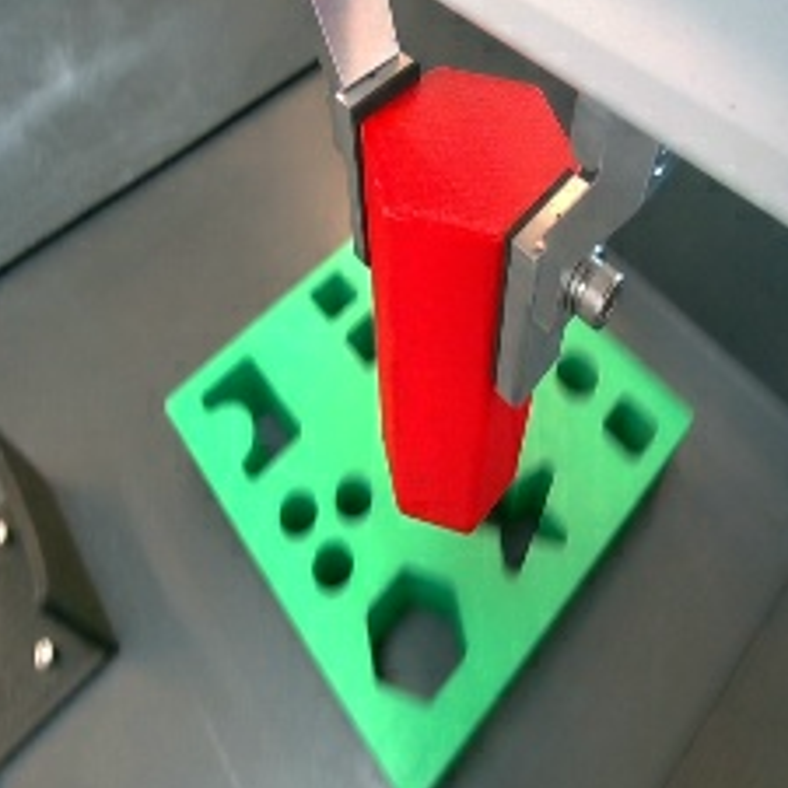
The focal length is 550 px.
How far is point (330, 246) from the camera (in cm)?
45.5
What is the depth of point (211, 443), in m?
0.323
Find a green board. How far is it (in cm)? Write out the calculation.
Pixel: (593, 478)
Opposite edges: (209, 361), (557, 609)
Size in pixels = √((557 − 209)² + (609 − 361)²) = 427 px
Actual size ≈ 23.7 cm
Distance = focal length × actual size ÷ size in pixels = 550 × 23.7 ÷ 427 = 30.5 cm
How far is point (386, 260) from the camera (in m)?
0.119
